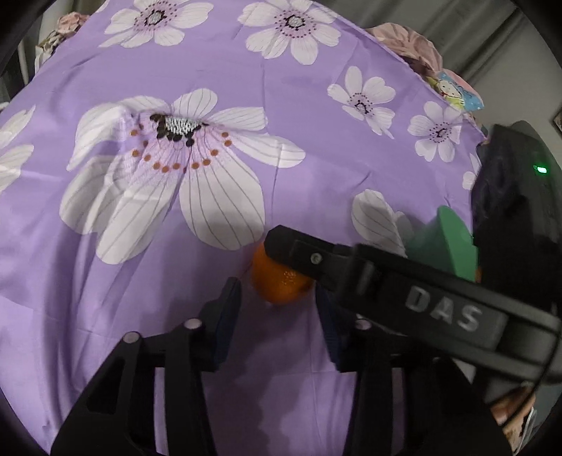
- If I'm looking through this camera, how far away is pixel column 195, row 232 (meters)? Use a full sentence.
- The image puts pixel column 195, row 232 at a depth of 0.15 meters.
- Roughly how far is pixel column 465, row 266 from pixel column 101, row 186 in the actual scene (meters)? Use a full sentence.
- The estimated distance from pixel column 101, row 186 to pixel column 465, row 266 is 0.46 meters.
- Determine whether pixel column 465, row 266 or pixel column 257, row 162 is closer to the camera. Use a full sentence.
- Comparing how far pixel column 465, row 266 and pixel column 257, row 162 are from the camera, the nearer is pixel column 257, row 162.
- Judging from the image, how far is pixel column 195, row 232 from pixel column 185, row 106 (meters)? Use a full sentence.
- The 3D distance between pixel column 195, row 232 and pixel column 185, row 106 comes to 0.16 meters.
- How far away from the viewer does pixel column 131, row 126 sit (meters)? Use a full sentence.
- The depth of pixel column 131, row 126 is 0.13 meters.
